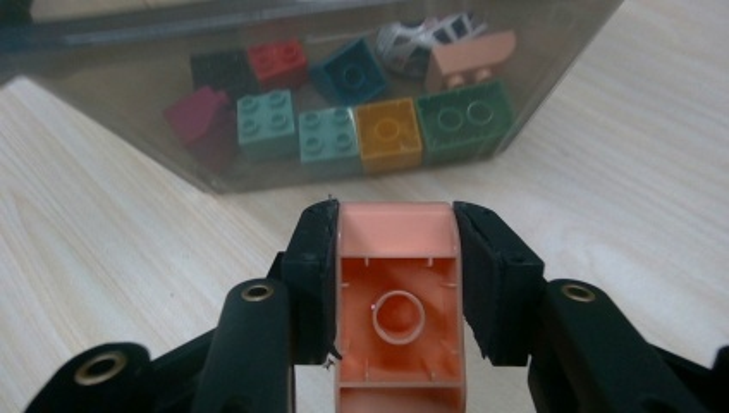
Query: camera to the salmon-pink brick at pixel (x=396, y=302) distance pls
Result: 9.0 centimeters
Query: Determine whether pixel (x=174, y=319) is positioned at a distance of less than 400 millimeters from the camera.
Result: yes
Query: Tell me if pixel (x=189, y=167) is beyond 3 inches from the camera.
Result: yes
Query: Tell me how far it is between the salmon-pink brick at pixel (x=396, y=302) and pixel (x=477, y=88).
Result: 9.9 centimeters
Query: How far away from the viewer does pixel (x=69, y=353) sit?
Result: 19.0 centimeters
